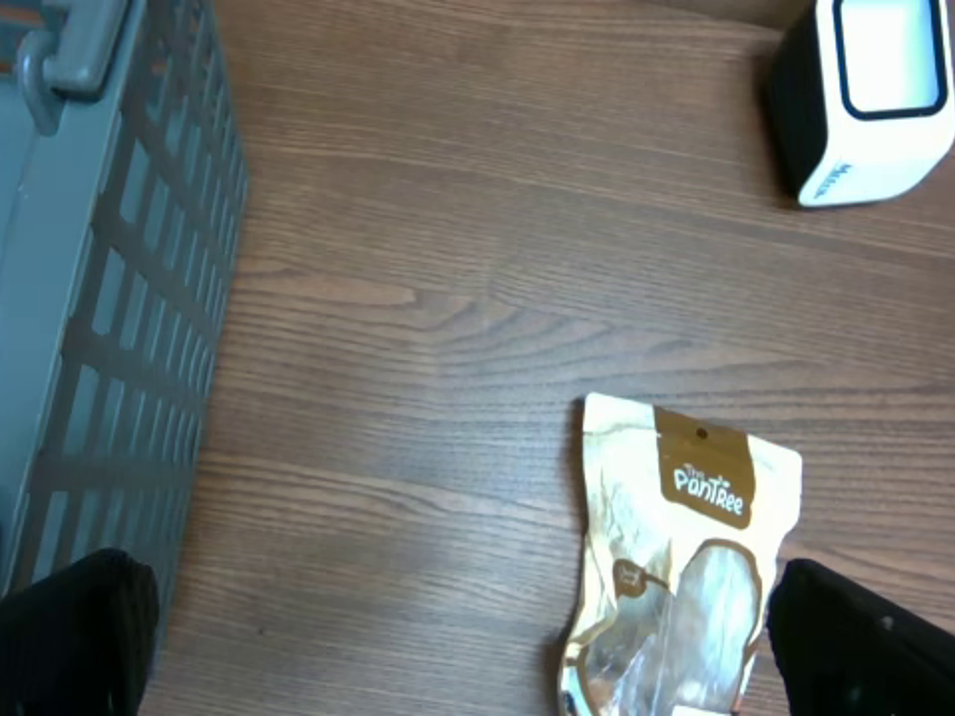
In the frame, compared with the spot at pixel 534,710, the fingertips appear higher.
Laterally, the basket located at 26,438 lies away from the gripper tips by 9.6 centimeters left.
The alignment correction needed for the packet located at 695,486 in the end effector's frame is 13.7 centimeters right and 15.7 centimeters down.
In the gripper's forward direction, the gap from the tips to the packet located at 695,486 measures 23.1 centimeters.
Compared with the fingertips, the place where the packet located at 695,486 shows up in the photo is higher.
